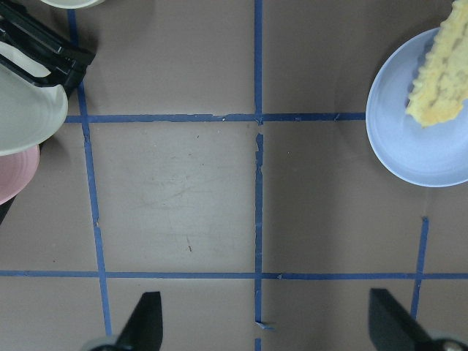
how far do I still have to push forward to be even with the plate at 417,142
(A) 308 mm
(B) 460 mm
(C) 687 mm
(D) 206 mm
A
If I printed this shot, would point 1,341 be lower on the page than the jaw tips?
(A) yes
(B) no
A
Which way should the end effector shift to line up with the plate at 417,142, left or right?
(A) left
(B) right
B
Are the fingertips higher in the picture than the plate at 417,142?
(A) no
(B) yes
A
